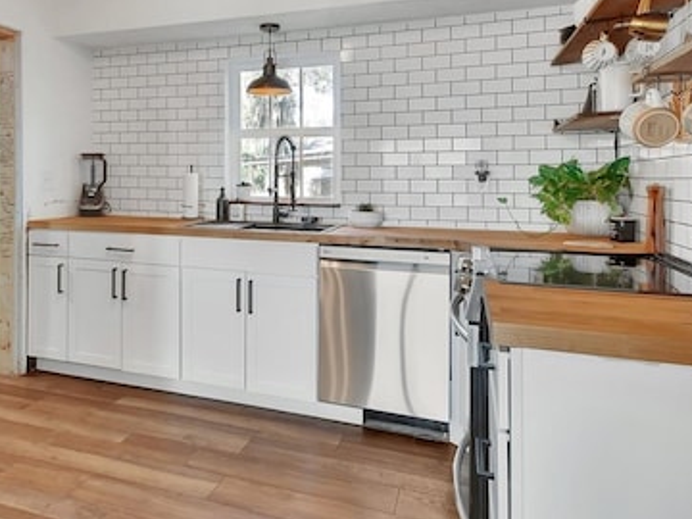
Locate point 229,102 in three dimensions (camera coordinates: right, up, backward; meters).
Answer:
(-0.76, 1.02, -3.46)

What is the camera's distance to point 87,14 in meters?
3.16

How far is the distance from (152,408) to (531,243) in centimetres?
204

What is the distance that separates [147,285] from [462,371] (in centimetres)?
170

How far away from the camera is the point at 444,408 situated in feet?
8.85

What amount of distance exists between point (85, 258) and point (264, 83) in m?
1.46

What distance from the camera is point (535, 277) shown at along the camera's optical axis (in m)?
1.66

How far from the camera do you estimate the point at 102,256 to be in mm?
3048

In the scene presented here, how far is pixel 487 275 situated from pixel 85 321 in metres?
2.41

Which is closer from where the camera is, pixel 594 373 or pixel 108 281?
pixel 594 373

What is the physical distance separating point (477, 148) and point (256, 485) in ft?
6.71

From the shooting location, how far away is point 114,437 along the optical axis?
2.53 meters

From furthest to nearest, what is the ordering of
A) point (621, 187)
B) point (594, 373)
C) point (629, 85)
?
1. point (621, 187)
2. point (629, 85)
3. point (594, 373)

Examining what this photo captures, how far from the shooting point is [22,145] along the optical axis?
3.04 metres

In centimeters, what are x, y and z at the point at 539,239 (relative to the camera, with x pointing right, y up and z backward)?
(88, 11, -278)

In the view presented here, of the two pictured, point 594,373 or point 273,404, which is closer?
point 594,373

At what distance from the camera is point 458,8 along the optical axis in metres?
2.92

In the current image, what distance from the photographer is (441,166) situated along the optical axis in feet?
10.5

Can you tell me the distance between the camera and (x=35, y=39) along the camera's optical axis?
3.08 m

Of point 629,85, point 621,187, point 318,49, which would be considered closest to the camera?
point 629,85

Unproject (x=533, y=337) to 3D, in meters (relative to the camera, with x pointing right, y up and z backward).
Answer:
(0.34, -0.14, -1.12)

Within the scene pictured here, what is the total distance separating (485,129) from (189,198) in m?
1.82
